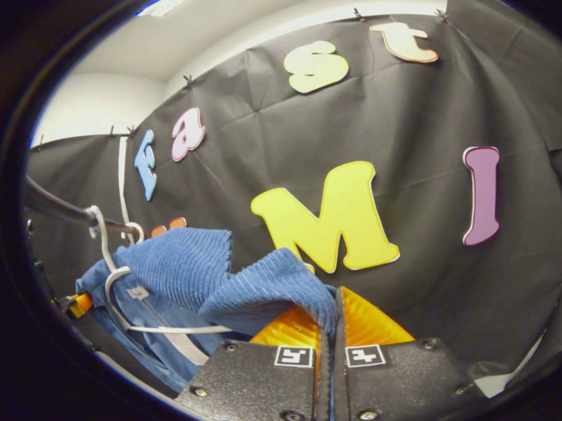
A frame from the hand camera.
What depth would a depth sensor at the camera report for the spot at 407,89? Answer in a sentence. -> The image puts the spot at 407,89 at a depth of 39.0cm.
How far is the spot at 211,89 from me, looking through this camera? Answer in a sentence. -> The camera sees the spot at 211,89 at a depth of 68.5cm.
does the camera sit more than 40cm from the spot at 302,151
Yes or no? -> Yes.
